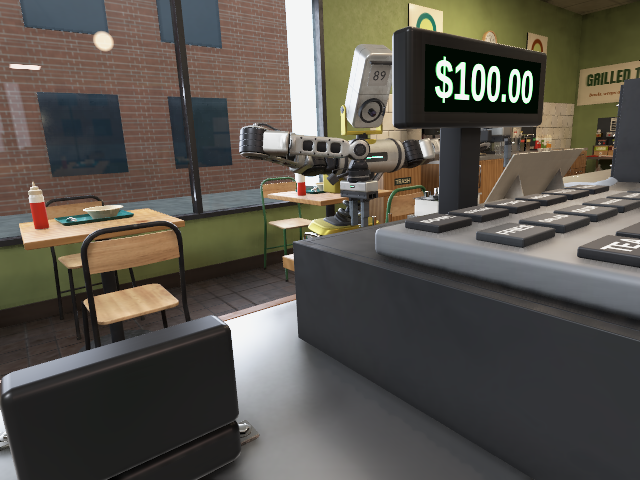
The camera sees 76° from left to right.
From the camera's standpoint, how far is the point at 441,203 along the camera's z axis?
0.505 metres

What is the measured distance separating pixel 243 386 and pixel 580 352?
26.6 cm

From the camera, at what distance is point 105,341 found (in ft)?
8.108

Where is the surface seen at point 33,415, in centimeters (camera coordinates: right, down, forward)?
(-14.0, 8.6, 20.1)

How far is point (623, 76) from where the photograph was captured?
6681 mm

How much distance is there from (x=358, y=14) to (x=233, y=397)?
15.133 ft

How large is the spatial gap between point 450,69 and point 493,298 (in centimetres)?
25.5

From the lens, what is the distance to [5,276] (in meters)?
2.766

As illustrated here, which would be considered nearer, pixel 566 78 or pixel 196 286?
pixel 196 286

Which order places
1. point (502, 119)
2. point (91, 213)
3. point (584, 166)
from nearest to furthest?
point (502, 119) → point (91, 213) → point (584, 166)

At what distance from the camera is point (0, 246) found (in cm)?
270.1

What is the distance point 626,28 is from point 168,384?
8.749 m

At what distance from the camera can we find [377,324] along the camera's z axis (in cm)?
34.9

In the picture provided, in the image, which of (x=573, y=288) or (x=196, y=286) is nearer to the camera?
(x=573, y=288)

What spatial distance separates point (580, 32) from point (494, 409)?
29.049ft

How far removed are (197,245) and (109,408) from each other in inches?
135.66

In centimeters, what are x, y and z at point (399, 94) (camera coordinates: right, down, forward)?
(7.5, -13.7, 39.0)

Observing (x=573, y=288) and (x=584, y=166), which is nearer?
(x=573, y=288)

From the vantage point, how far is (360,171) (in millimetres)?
1148

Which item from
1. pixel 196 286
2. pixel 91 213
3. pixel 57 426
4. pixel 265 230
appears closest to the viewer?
pixel 57 426

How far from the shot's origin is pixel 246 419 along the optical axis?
1.066 ft

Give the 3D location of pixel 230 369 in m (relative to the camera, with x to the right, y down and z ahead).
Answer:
(-0.057, 0.083, 0.265)

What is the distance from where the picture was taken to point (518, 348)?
0.249 m
